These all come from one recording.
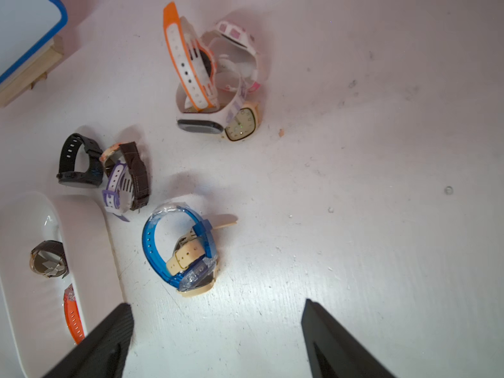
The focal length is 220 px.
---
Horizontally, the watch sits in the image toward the left.
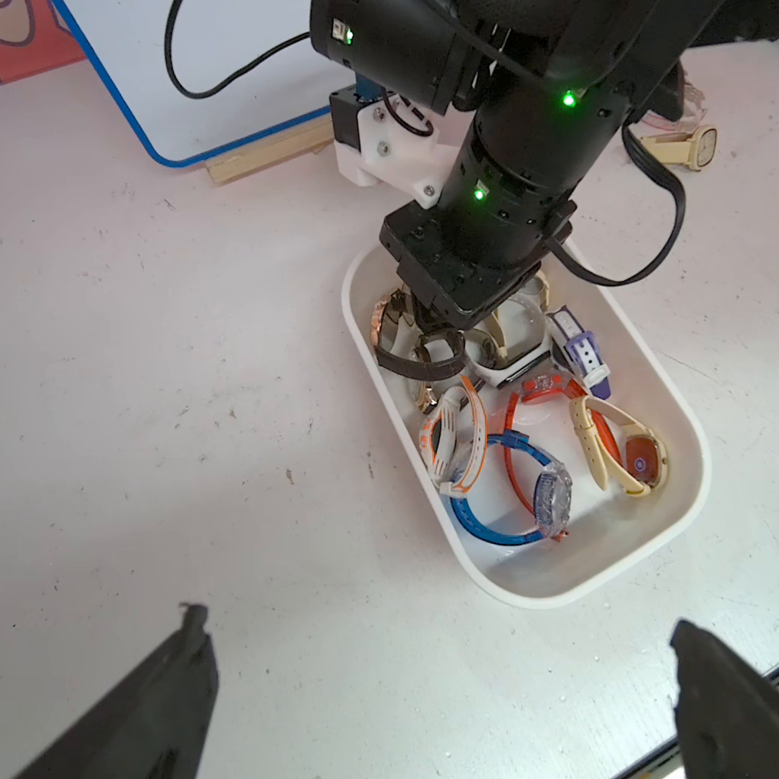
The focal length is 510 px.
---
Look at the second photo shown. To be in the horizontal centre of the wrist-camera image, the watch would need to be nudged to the left.
